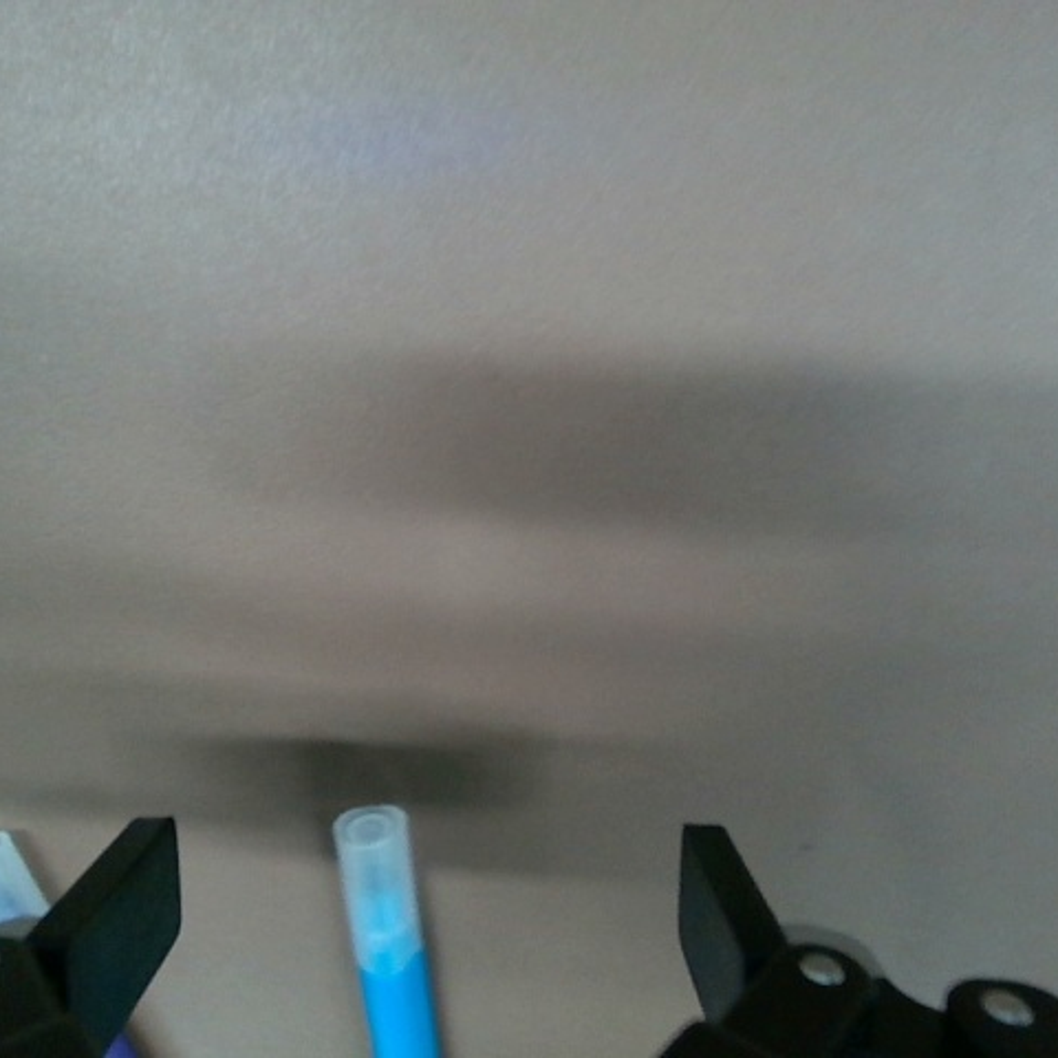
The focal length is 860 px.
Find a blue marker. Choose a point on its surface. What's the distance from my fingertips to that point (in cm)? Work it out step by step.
Where the fingertips would meet: pixel (438, 843), depth ≈ 16.4 cm
Blue marker: pixel (373, 836), depth ≈ 18.6 cm
Ahead = object depth - fingertip depth = 18.6 - 16.4 = 2.2 cm
Right of the fingertips ≈ -1.6 cm
Down from the fingertips ≈ 0.7 cm
Distance = √(ahead² + right² + down²) = √(2.2² + (-1.6)² + 0.7²) = 2.8 cm
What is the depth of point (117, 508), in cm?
16.7
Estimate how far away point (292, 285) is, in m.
0.15
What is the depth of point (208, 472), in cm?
16.5
